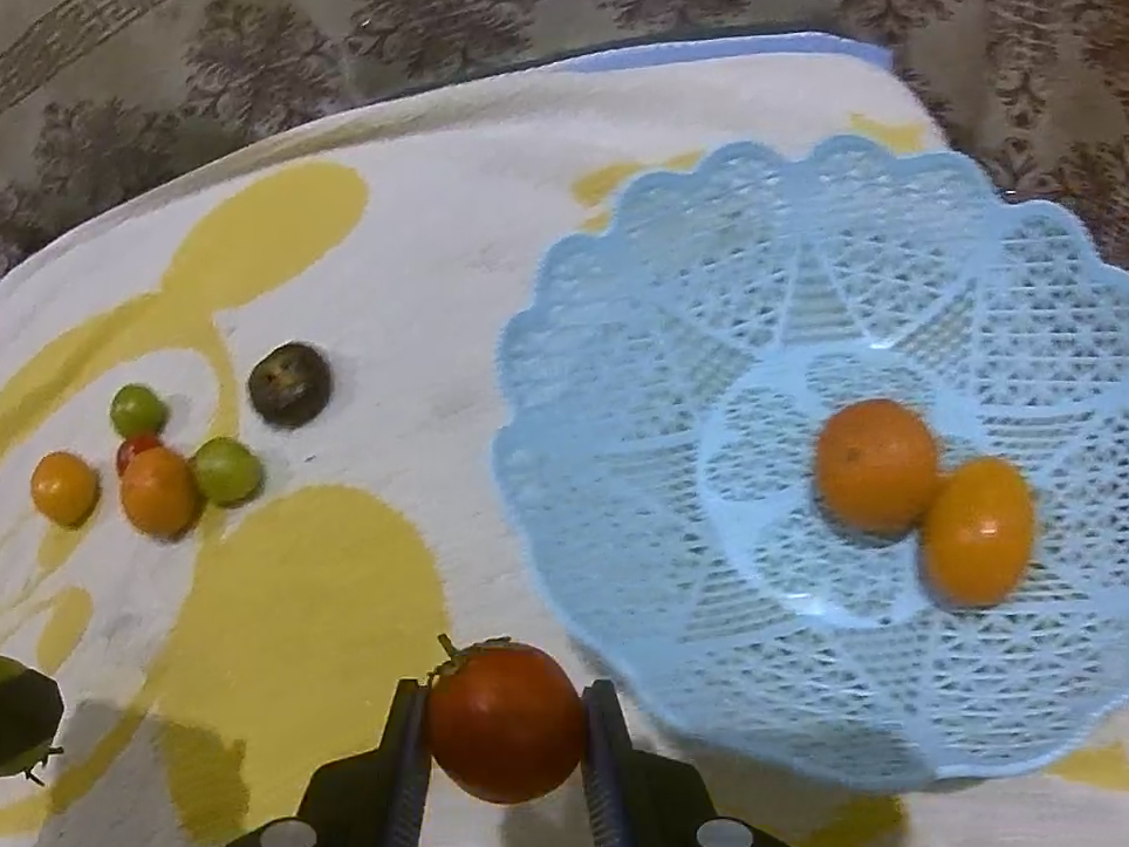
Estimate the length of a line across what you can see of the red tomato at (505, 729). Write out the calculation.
True size ≈ 2.8 cm
Endpoints: (503, 803), (509, 640)
Size in pixels = √((509 - 503)² + (803 - 640)²) = 163 px
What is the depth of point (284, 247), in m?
0.38
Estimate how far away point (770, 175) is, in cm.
22.3
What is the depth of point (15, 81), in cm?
41.4
